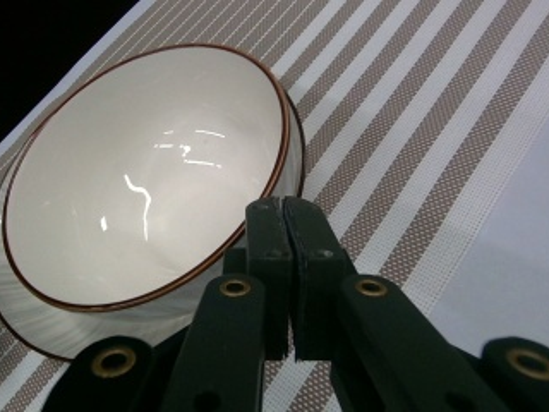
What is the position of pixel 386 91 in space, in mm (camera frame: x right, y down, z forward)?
(62, -64, 212)

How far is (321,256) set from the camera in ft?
0.247

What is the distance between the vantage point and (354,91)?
0.218m

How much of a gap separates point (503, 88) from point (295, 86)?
0.109 m

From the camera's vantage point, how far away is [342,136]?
205 millimetres

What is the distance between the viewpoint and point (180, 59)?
0.610ft

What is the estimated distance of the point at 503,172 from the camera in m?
0.175

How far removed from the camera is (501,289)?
0.153m

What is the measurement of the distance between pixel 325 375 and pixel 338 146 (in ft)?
0.371

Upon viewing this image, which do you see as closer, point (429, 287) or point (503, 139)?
point (429, 287)

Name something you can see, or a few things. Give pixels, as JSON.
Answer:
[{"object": "bowl", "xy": [146, 172]}]

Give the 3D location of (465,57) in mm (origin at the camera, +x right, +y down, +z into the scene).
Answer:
(104, -81, 210)

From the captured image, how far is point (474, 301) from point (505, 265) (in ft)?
0.066

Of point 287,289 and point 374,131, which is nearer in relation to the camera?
point 287,289

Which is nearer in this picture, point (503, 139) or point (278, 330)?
point (278, 330)

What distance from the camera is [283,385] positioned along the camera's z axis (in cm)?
15.4

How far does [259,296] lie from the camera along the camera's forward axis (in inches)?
2.64

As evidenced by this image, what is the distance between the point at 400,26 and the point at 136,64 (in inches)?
6.29
